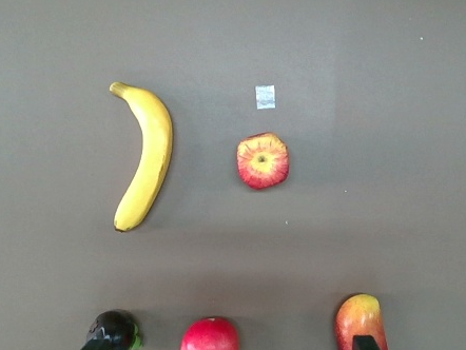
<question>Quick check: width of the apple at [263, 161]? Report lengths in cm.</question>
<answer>6.3 cm</answer>
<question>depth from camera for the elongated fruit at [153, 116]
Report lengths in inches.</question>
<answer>19.9 in</answer>
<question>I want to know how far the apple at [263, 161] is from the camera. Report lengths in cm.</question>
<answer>48.3 cm</answer>
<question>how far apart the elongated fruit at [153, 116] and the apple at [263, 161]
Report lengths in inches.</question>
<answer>5.9 in</answer>
